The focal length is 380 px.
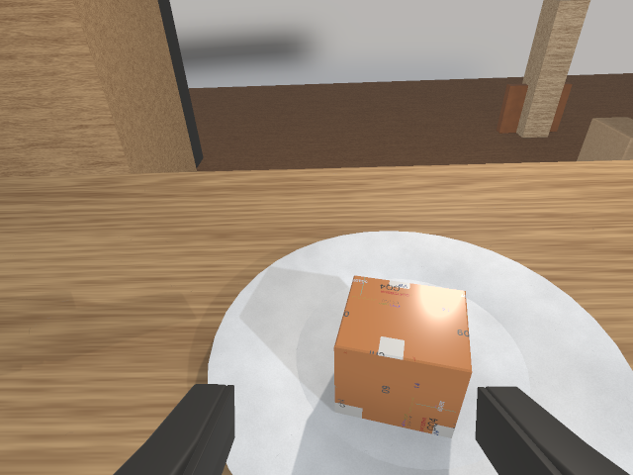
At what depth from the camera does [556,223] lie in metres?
0.379

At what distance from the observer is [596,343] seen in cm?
24.1

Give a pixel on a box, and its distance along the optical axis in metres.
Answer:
(403, 355), 0.181 metres

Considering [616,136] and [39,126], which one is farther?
[616,136]

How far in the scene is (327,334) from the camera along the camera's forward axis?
26.7 centimetres

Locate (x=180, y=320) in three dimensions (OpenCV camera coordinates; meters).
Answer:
(-0.102, 0.062, 0.289)

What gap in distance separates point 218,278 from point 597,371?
273 millimetres

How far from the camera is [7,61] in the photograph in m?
1.080

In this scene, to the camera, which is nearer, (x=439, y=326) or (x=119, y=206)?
(x=439, y=326)

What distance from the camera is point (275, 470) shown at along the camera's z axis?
18.7 centimetres

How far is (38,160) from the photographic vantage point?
1249 mm

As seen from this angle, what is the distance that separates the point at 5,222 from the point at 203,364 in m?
0.326

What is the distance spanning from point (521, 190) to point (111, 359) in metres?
0.433

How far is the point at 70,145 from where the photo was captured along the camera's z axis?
121.9 cm

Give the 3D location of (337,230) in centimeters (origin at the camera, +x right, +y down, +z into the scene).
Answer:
(2.1, -0.7, 38.2)

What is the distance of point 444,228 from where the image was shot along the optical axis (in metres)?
0.379

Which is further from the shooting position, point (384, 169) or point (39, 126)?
point (39, 126)

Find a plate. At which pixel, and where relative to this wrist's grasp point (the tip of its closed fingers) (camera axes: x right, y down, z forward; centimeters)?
(505, 346), offset (11.4, 2.5, 15.0)

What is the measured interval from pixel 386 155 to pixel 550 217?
234.9cm
